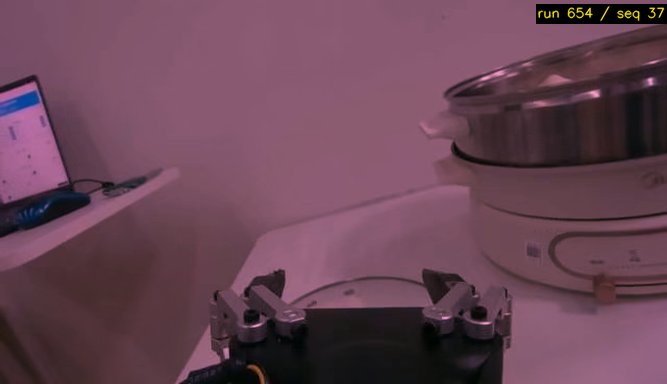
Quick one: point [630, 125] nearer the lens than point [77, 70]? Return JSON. {"estimate": true}
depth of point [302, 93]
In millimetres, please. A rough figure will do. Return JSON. {"estimate_mm": 703}
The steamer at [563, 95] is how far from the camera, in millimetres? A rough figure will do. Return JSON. {"estimate_mm": 280}
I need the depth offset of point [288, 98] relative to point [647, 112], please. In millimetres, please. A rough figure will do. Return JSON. {"estimate_mm": 449}
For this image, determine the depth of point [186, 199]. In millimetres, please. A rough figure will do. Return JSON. {"estimate_mm": 799}
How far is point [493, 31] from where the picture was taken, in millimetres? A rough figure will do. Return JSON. {"estimate_mm": 641}
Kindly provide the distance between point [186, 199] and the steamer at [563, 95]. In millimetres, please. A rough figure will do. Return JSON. {"estimate_mm": 755}
